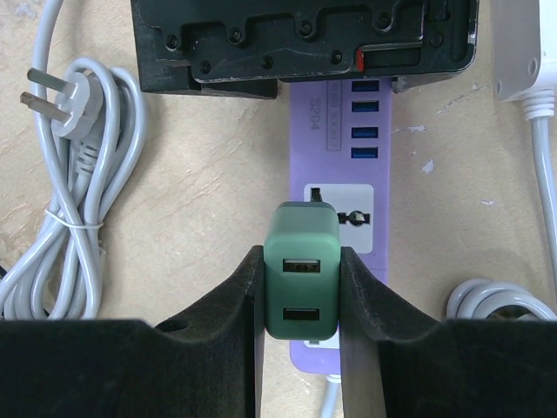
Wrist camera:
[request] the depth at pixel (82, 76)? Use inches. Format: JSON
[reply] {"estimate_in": 8.0}
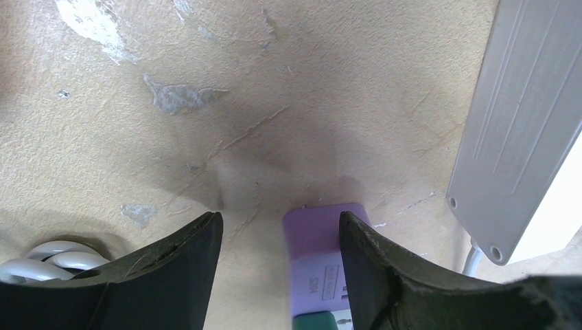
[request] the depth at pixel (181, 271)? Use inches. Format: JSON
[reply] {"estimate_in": 3.7}
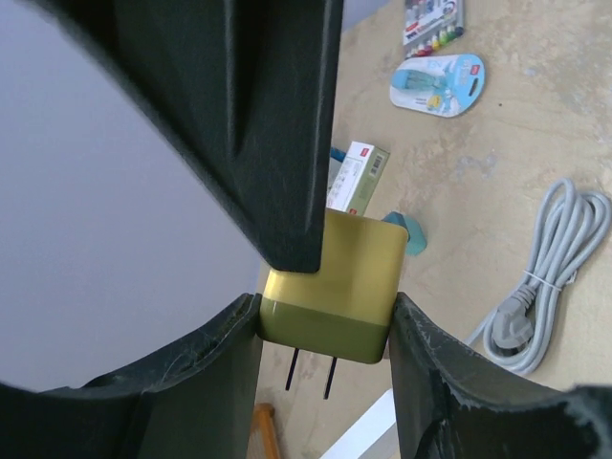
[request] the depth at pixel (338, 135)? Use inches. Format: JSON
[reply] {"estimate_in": 27.4}
